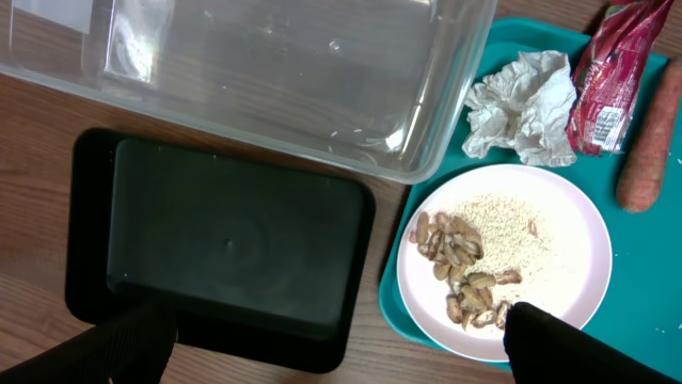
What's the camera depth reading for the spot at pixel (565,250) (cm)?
31.5 cm
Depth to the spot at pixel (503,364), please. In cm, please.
33.8 cm
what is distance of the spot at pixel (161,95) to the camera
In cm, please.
32.5 cm
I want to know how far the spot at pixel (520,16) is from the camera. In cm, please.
29.6 cm
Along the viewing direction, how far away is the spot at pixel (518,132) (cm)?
26.6 cm
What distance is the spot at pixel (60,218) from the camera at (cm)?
35.5 cm
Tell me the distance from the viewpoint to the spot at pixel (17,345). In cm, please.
38.2 cm
